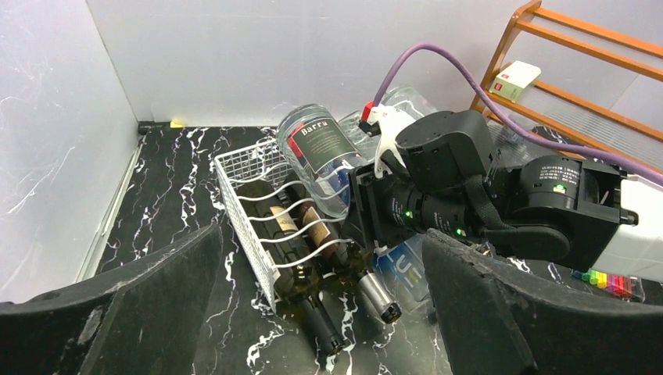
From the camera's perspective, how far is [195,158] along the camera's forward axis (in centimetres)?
70.2

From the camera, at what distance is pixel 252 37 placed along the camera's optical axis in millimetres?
665

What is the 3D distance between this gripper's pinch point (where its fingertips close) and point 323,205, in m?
0.303

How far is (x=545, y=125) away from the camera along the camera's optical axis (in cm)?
60.9

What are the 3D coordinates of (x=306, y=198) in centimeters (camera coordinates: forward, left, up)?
(56.4, 3.1, -1.2)

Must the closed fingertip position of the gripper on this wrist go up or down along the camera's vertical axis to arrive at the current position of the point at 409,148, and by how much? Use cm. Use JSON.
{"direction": "up", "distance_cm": 5.3}

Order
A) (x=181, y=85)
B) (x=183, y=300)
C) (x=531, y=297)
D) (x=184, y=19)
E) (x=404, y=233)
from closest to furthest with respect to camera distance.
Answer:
(x=531, y=297)
(x=183, y=300)
(x=404, y=233)
(x=184, y=19)
(x=181, y=85)

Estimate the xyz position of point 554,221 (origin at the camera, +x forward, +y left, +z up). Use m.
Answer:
(0.244, -0.167, -0.022)

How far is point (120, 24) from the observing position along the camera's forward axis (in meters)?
0.621

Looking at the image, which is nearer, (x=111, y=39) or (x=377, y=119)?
(x=377, y=119)

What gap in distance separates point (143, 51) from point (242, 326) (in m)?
0.557

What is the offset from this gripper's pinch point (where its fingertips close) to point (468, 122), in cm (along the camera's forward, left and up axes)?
(11.3, -11.4, 7.1)

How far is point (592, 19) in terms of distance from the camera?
0.701m

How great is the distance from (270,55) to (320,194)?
15.46 inches

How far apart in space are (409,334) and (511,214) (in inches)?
11.90

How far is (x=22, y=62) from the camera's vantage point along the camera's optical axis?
17.21 inches

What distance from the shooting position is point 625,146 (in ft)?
1.959

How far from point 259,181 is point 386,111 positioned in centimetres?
27.5

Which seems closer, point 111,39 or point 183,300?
point 183,300

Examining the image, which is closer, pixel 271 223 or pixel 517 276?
pixel 517 276

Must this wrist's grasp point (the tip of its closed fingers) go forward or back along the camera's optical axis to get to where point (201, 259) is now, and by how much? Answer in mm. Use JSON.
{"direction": "back", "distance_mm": 24}

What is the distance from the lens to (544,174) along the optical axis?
26.0 centimetres

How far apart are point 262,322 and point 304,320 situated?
0.202 feet

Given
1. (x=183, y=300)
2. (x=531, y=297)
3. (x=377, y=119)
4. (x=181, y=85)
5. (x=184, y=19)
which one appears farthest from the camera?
(x=181, y=85)

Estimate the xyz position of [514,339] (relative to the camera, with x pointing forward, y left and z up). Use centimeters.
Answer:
(7.6, -4.3, -3.4)

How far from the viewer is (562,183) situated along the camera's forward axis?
249 millimetres

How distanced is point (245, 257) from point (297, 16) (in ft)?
1.508
